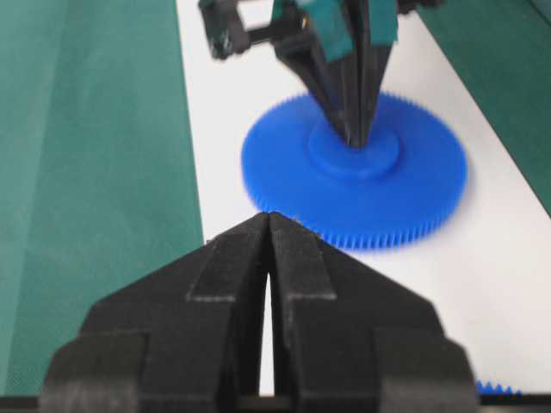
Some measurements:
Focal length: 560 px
Input: Estimate how far the surface at (295, 138) lies from the surface at (529, 230) in the physical scene. Give it in centimetres.
Output: The straight-line distance between the surface at (529, 230) and the surface at (295, 138) is 16.0 cm.
Input: Estimate how far the surface at (30, 372) lies from the surface at (464, 287) in the physical scene. Give it in centimetres.
Output: The straight-line distance between the surface at (464, 287) and the surface at (30, 372) is 24.3 cm.
Input: Estimate how far the surface at (157, 243) lies from the surface at (405, 102) in the physical scene. Give it in centimetres.
Output: The straight-line distance between the surface at (405, 102) and the surface at (157, 243) is 20.1 cm.
Input: Find which of the surface at (529, 230) and the surface at (405, 102) lies farther from the camera.
Output: Between the surface at (405, 102) and the surface at (529, 230), the one that lies farther from the camera is the surface at (405, 102).
Input: is the surface at (157, 243) closer than 63 cm to the camera
Output: Yes.
Input: How far is the surface at (295, 138) from where the picture was taken? Give it in centimetres.
Output: The distance from the camera to the surface at (295, 138) is 38.2 cm.
Input: What's the depth of the surface at (464, 287) in this frame? Give it in centimetres.
Output: In this image, the depth of the surface at (464, 287) is roughly 31.9 cm.
Input: Tell me how far into the scene the surface at (108, 83) sits, measured from the camera. Give it in centimetres.
Output: Looking through the camera, the surface at (108, 83) is about 45.5 cm away.
